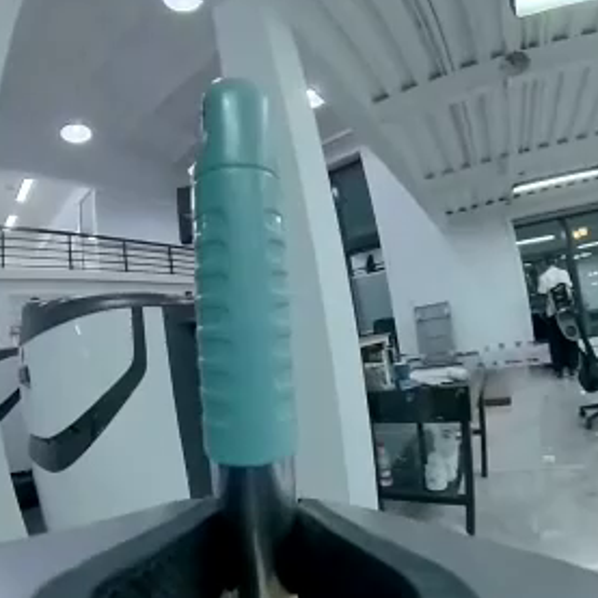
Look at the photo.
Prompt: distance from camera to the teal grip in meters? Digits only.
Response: 0.084

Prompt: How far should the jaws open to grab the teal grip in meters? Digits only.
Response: 0.024

